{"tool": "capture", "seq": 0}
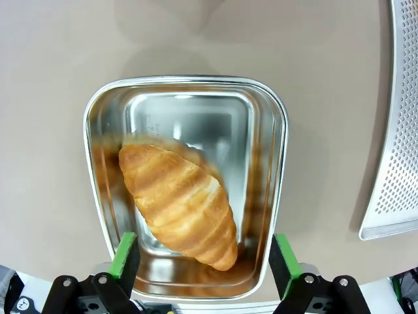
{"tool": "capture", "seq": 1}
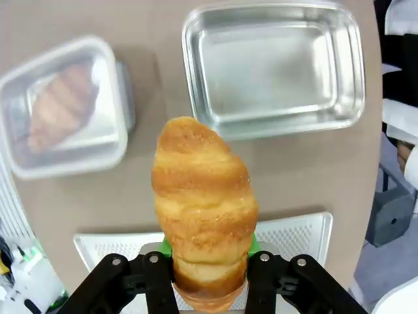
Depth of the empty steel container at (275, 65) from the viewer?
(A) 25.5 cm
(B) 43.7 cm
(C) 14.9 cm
A
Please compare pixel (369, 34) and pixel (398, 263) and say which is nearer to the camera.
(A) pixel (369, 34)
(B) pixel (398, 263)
A
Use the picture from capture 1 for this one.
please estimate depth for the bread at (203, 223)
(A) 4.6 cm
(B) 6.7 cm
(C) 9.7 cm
C
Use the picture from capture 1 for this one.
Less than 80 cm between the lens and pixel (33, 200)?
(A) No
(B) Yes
B
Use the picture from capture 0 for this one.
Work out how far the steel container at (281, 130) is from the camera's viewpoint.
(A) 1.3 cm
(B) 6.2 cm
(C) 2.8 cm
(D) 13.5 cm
D
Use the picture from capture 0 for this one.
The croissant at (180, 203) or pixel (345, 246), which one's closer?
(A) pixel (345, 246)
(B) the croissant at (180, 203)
B
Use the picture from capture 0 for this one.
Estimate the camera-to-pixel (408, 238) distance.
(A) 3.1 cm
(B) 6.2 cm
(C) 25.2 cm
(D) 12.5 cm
C
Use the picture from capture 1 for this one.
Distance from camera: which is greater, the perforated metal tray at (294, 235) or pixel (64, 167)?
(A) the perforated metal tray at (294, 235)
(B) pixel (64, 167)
A
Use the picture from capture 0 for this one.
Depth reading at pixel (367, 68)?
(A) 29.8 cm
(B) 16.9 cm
B
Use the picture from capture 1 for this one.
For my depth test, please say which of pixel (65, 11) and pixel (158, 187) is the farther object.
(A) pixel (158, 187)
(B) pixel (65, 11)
B
